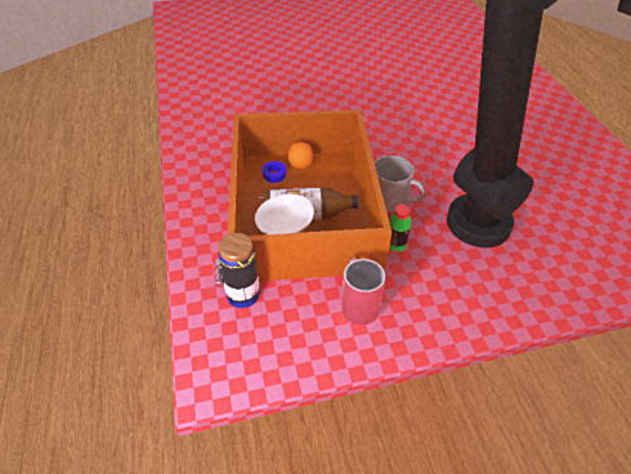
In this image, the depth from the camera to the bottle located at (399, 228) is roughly 1.037 meters.
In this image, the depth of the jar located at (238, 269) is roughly 0.900 meters.
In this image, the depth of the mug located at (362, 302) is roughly 0.913 meters.
